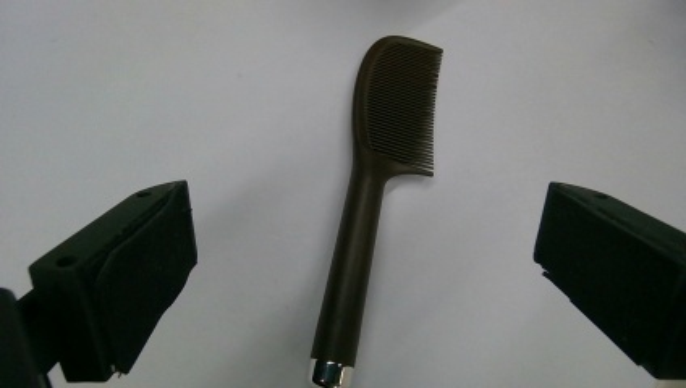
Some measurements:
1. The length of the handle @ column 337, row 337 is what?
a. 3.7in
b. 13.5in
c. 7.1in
a.
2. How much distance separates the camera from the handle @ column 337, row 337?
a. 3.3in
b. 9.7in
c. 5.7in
c.
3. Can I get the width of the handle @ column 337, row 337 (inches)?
0.7in
